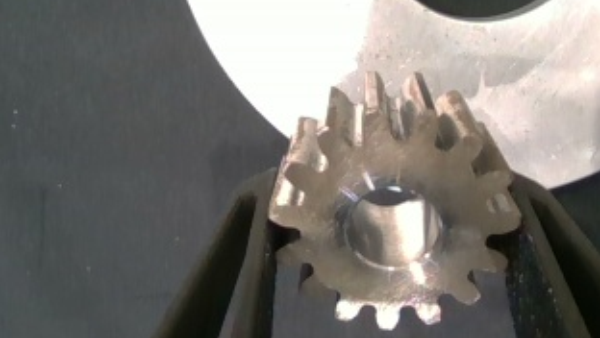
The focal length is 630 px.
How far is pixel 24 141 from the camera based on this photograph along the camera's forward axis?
0.559ft

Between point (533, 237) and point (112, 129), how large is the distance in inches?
4.45

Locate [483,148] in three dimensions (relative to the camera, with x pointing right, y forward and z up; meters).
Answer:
(0.031, 0.103, 0.003)

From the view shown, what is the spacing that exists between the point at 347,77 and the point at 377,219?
0.151ft

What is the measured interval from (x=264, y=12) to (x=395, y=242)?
0.064 metres

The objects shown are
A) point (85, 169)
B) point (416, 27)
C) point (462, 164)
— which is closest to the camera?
point (462, 164)

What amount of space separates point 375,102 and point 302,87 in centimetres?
4.9

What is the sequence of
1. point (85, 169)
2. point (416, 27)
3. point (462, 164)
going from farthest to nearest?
point (85, 169) > point (416, 27) > point (462, 164)

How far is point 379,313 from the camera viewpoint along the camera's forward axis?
114 millimetres

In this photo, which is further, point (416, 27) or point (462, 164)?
point (416, 27)

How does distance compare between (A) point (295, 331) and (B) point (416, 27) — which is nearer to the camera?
(B) point (416, 27)

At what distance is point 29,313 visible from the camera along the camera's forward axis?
191mm

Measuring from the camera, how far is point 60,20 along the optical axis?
0.520ft

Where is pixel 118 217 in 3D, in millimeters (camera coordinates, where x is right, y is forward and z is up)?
(-50, 176, -14)

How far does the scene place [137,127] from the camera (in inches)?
6.55

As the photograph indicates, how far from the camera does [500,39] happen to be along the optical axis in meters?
0.146

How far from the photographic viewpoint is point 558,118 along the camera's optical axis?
0.500ft

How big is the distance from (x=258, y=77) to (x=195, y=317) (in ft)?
0.259

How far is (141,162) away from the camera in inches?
6.69

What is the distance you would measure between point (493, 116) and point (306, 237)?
7.0 cm

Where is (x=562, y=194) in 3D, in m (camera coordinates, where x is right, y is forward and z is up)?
(0.070, 0.163, -0.007)

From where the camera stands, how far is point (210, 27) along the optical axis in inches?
5.88

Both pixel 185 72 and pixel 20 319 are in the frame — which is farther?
pixel 20 319
